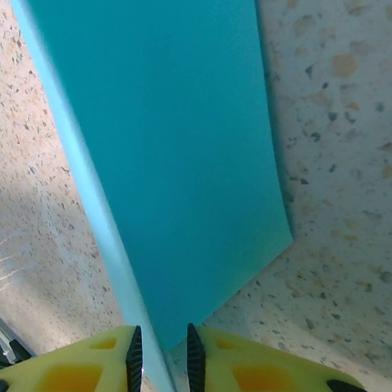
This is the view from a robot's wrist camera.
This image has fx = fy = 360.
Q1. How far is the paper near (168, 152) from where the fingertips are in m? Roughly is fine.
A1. 0.05

